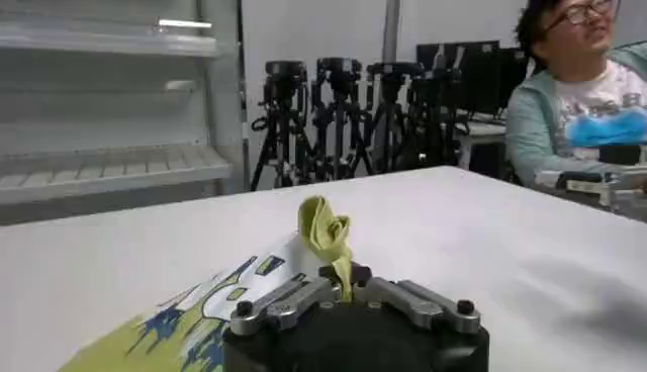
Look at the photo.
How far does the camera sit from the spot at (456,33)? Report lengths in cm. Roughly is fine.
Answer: 215 cm or so.
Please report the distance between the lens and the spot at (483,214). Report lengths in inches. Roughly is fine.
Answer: About 22 in.
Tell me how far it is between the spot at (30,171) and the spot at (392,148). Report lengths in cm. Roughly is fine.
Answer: Looks like 126 cm.
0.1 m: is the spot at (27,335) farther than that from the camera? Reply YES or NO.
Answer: YES
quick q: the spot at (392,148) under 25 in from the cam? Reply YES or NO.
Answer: NO
